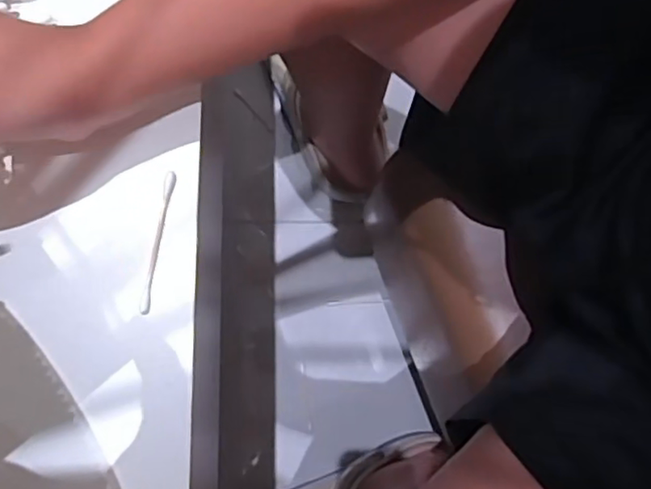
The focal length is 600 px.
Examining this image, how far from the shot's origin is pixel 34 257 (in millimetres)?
285

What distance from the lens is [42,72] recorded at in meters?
0.228

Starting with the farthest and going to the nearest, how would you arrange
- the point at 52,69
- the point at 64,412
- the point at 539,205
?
the point at 539,205 → the point at 64,412 → the point at 52,69

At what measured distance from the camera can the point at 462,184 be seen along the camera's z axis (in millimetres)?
442

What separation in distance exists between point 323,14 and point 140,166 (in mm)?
118

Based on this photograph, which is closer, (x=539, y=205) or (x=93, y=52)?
(x=93, y=52)

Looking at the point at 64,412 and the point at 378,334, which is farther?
the point at 378,334

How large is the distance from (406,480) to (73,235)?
0.357 meters

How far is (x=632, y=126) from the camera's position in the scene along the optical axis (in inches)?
12.68

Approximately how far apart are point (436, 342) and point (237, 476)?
0.561m

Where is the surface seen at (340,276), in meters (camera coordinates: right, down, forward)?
(0.013, 0.032, 0.667)

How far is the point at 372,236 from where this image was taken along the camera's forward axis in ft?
2.207

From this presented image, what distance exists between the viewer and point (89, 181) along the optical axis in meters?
0.293

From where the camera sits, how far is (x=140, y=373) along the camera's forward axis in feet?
0.920

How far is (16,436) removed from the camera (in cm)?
26.9

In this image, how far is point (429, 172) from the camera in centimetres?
45.8

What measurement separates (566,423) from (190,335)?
0.188 m

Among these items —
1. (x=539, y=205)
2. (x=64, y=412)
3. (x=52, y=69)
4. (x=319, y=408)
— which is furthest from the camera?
(x=319, y=408)

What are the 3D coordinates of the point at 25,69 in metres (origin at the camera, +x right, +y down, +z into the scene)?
(-0.120, -0.070, 0.225)

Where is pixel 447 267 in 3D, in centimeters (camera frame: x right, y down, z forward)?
(9.0, 1.6, 47.4)

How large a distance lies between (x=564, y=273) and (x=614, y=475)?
0.119 meters

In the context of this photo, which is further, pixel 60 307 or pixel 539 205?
pixel 539 205

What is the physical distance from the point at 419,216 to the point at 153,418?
0.275 meters
